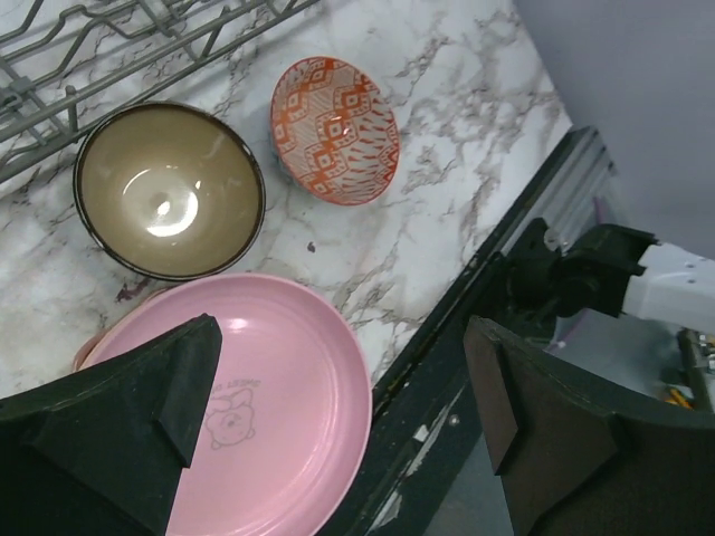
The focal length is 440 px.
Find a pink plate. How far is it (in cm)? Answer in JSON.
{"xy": [286, 423], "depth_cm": 31.8}
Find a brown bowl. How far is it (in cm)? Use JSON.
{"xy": [170, 190], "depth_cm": 31.4}
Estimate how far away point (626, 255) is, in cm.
41.1
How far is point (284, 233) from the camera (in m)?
0.37
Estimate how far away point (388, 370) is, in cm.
43.1
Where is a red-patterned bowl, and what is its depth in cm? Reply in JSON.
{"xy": [333, 127], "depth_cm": 39.2}
